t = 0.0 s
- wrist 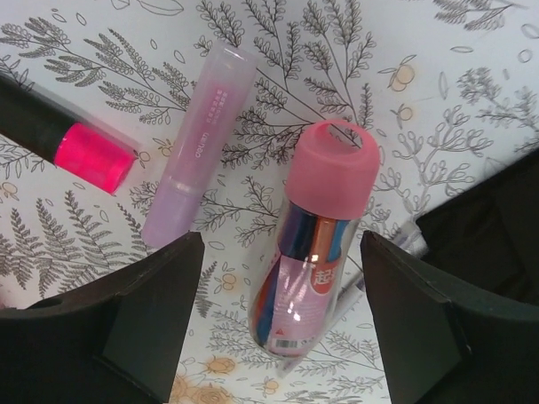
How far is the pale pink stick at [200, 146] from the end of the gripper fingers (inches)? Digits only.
2.4
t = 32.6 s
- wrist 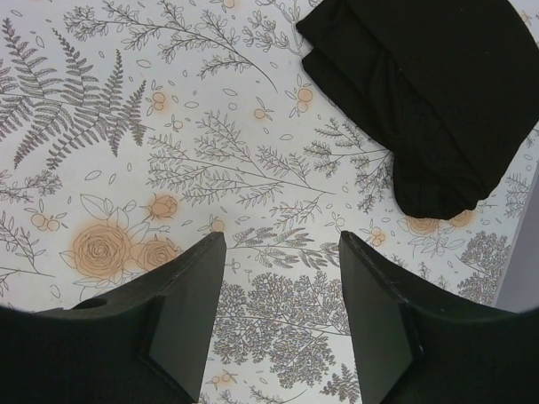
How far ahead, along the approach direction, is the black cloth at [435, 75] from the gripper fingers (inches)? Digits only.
7.5
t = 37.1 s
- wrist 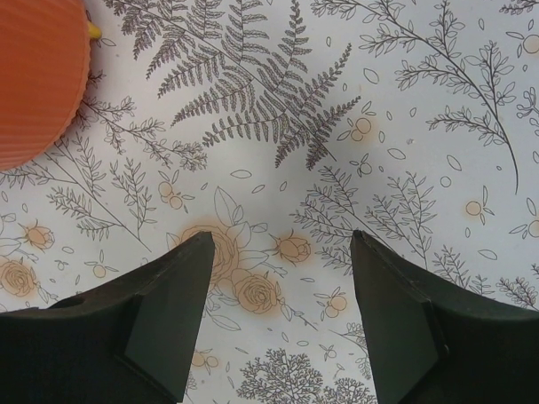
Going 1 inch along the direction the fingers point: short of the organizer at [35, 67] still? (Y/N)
Y
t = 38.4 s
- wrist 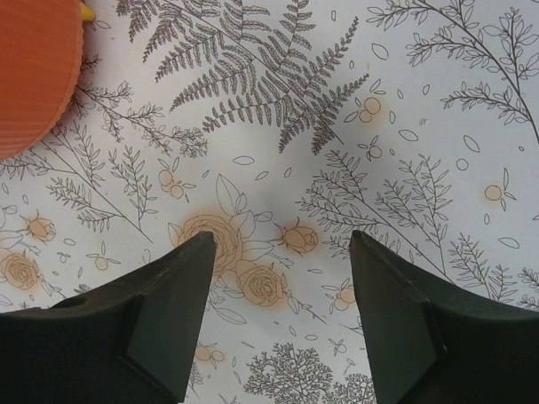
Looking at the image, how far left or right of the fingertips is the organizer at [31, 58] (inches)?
left 4.2
